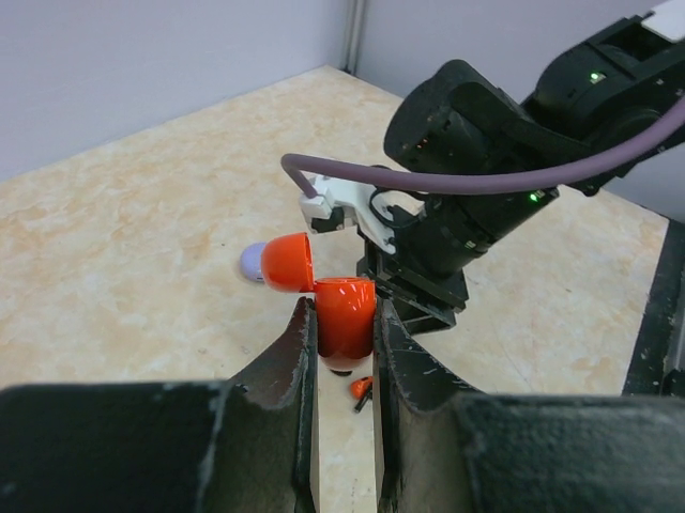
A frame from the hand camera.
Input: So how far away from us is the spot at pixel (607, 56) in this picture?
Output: 0.236 meters.
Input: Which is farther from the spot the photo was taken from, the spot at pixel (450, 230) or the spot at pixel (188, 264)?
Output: The spot at pixel (188, 264).
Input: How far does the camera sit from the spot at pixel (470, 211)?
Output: 0.291 meters.
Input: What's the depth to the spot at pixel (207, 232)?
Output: 0.494 meters.
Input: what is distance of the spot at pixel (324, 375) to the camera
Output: 0.386 meters.
